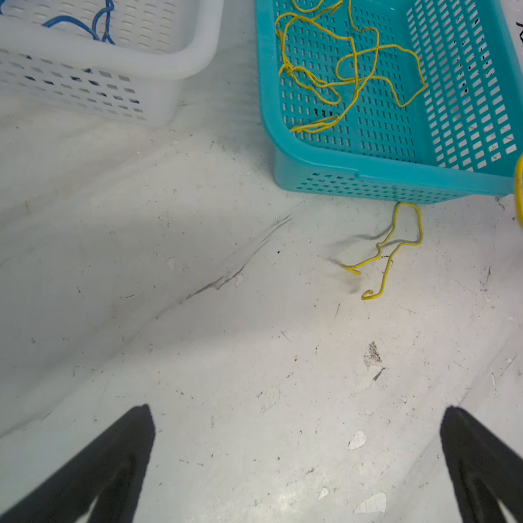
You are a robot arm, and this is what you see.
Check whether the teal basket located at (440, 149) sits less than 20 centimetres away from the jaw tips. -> No.
